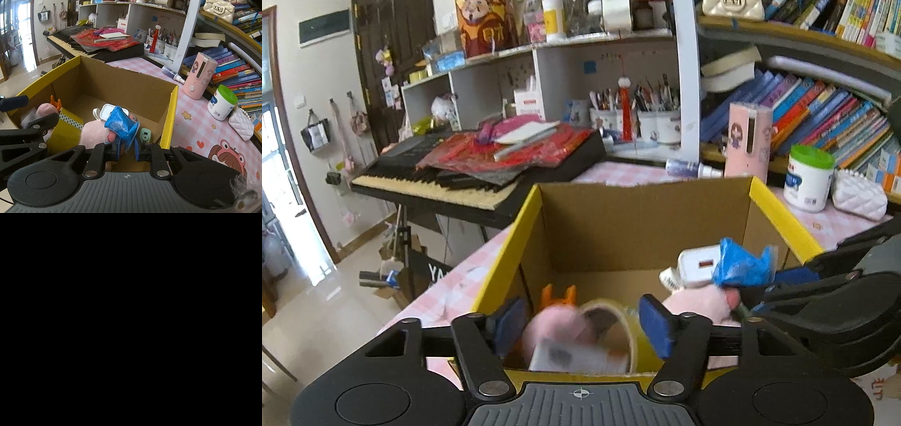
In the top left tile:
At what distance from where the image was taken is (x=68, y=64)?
23.7cm

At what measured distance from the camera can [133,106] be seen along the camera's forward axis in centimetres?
29.0

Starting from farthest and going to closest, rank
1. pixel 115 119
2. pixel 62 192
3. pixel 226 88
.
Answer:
pixel 226 88 → pixel 115 119 → pixel 62 192

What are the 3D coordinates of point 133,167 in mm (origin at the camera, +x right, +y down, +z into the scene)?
(13, 110, 212)

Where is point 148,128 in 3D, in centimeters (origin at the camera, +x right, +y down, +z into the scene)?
(5.1, 4.5, 28.1)

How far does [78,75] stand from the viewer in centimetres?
28.4

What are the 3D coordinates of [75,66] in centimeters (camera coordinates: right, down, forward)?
(-12.1, -10.1, 26.0)

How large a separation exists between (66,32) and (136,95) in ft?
3.191

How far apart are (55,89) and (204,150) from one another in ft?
1.268

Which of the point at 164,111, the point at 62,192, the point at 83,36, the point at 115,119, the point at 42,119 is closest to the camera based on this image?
the point at 62,192

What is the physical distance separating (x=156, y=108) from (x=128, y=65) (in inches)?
12.50

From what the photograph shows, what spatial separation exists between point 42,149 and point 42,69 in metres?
2.369

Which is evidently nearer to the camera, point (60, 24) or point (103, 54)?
point (103, 54)

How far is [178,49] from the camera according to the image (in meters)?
0.438

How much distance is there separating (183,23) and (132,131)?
799mm

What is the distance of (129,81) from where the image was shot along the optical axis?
25.3 centimetres

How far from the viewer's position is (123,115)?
143 mm

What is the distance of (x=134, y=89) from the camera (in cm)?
26.1

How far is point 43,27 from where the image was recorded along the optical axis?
1.475m

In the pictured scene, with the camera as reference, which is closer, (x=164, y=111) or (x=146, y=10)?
(x=164, y=111)

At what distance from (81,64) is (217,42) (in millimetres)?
498

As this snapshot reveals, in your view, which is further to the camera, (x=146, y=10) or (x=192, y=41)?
(x=146, y=10)

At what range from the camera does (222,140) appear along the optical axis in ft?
0.932
